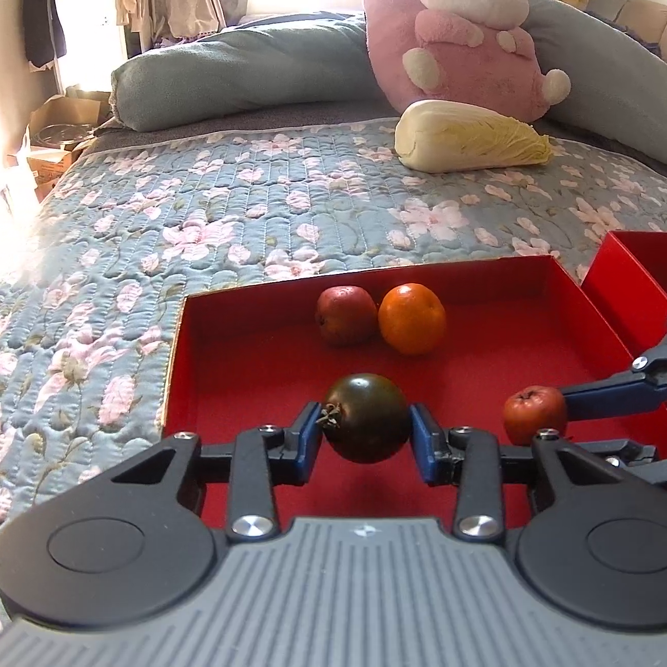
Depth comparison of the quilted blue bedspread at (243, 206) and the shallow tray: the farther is the quilted blue bedspread.
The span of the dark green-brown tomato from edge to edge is 3.4 cm.
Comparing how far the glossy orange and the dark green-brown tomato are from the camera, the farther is the glossy orange.
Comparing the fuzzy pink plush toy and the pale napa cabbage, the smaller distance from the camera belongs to the pale napa cabbage.
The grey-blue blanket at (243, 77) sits 48.6 cm from the camera.
